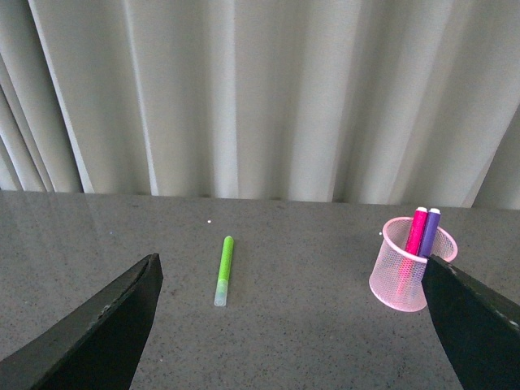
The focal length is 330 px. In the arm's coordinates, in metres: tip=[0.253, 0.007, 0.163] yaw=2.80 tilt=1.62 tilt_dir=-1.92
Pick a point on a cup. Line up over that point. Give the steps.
Cup: pixel (404, 272)
Going straight down, the gripper lands: below the picture
Offset right in the picture: about 0.178 m
Offset up in the picture: about 0.233 m
Picture right, in the arm's axes = (cos(yaw), sin(yaw)) = (cos(2.80), sin(2.80)) = (-0.942, 0.335)
Picture up, in the arm's axes = (-sin(yaw), cos(yaw)) = (-0.335, -0.942)
Move = offset right * picture right + offset up * picture up = 0.178 * (-0.942, 0.335) + 0.233 * (-0.335, -0.942) = (-0.246, -0.160) m
Target = tip + move = (0.253, 0.007) + (-0.246, -0.160) = (0.007, -0.153) m
Length of the move = sqrt((-0.246)^2 + (-0.160)^2) = 0.293 m
Lined up already (within 0.02 m)? 0.293 >= 0.02, so no
